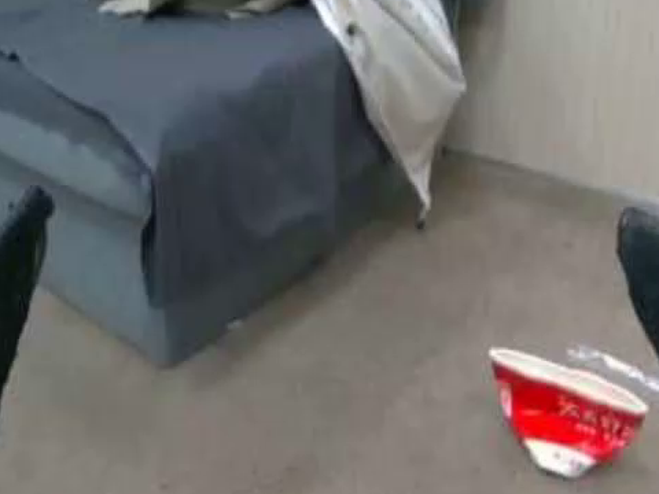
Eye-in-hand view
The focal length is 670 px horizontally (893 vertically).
The range from the camera to the spot at <494, 84> is 1.312 m.
The range from the camera to the spot at <116, 431> is 0.796 m.
The range from the camera to the spot at <483, 330> is 0.939 m.
The range from the camera to the spot at <427, 217> is 1.196 m.
